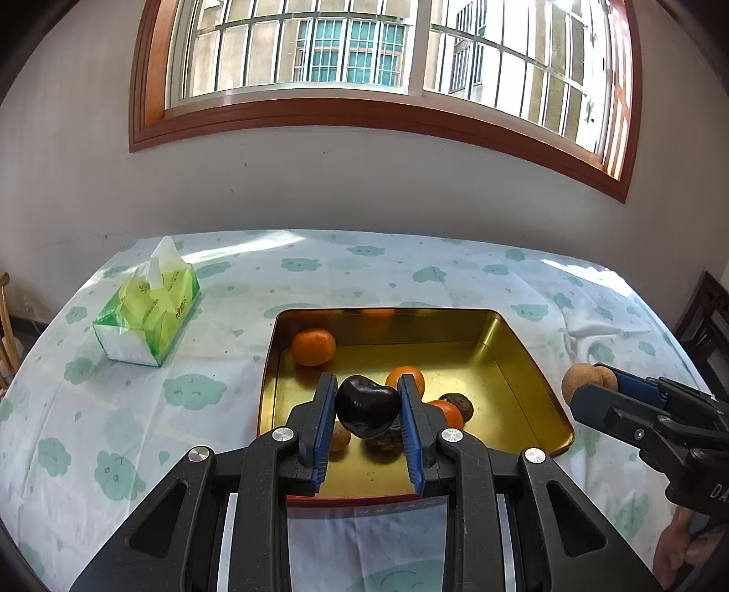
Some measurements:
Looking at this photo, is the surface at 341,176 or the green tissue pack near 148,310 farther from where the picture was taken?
surface at 341,176

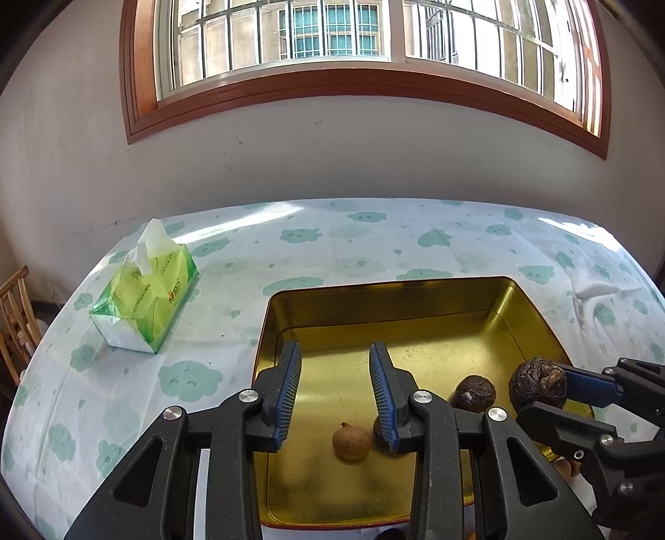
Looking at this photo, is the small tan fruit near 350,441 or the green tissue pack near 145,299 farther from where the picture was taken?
green tissue pack

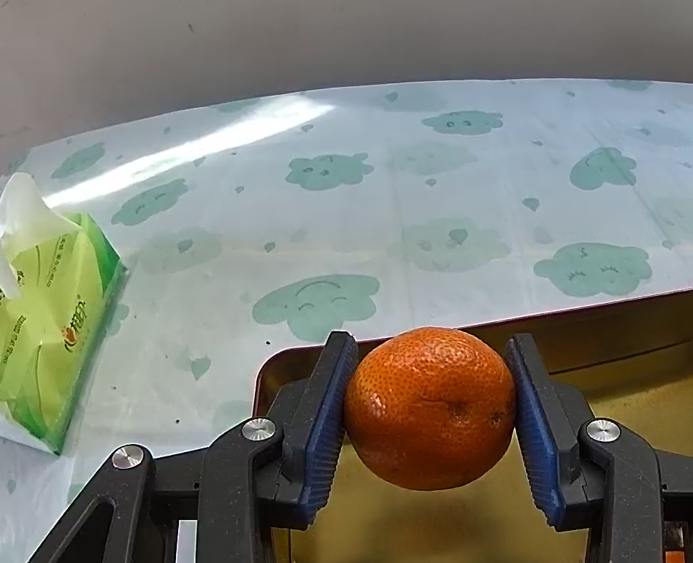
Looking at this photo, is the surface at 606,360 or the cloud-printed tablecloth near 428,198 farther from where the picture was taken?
cloud-printed tablecloth near 428,198

